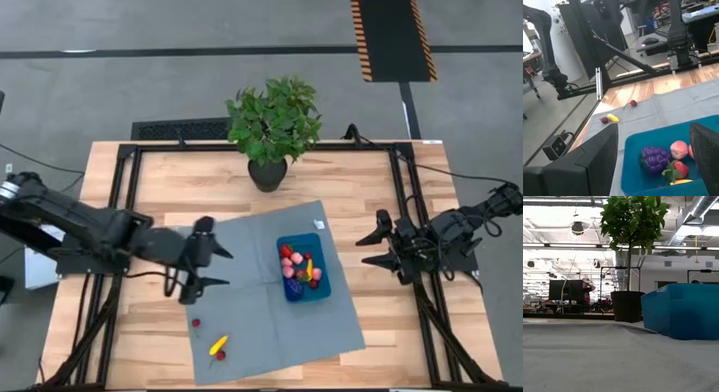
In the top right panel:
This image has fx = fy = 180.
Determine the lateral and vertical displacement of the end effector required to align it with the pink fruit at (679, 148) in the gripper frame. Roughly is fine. Translate 0.06 m right and 0.13 m down.
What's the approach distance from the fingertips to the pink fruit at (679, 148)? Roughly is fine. Approx. 0.16 m.
